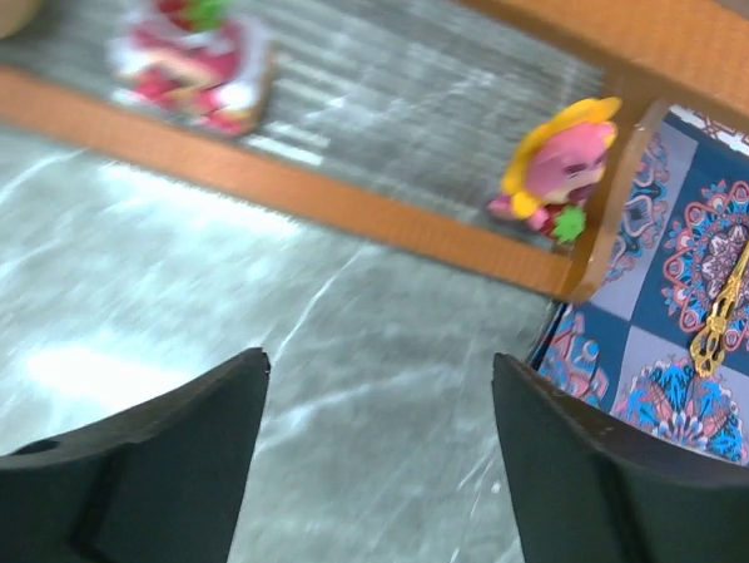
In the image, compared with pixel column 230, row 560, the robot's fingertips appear higher.
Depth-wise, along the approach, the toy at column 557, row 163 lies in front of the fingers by 9 cm.
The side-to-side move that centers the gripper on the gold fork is 20 cm to the right.
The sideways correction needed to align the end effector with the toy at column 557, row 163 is 7 cm to the right.
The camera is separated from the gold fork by 30 cm.
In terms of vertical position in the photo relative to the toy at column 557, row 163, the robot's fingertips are further down.
